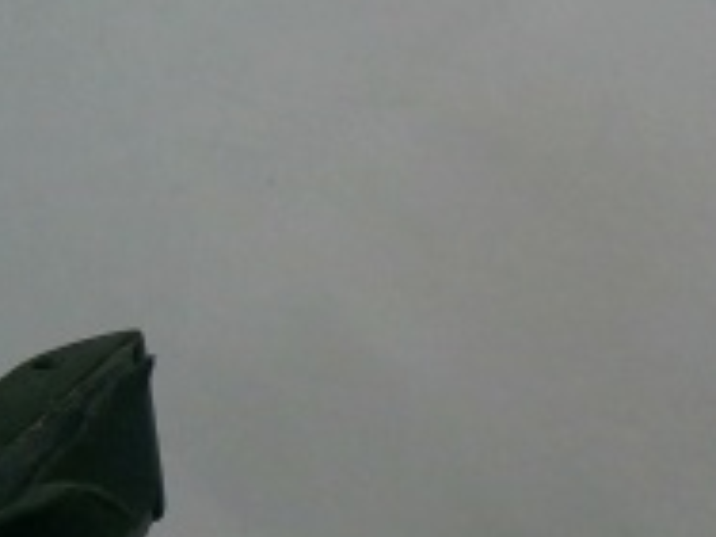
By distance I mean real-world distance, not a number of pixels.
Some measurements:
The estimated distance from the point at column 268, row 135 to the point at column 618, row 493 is 5 in.
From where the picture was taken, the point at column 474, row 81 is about 9 in away.
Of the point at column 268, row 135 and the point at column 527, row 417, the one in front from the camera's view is the point at column 527, row 417.
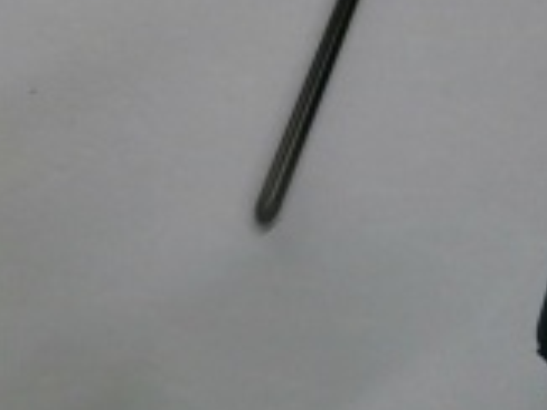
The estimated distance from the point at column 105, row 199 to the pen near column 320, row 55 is 3 in.
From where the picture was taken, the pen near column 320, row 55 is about 8 in away.
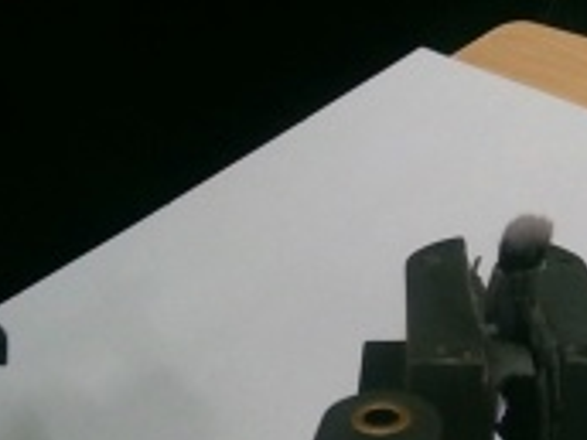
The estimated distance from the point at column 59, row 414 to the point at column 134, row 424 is 2 in.
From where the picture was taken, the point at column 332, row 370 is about 15 in away.
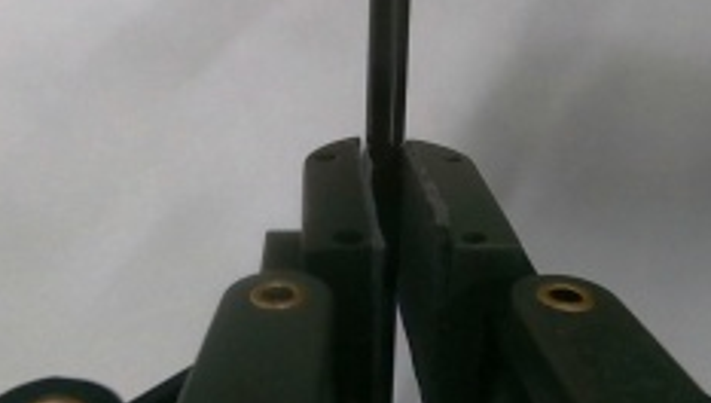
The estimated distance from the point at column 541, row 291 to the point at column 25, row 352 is 5 in.
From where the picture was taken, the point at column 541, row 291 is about 3 in away.
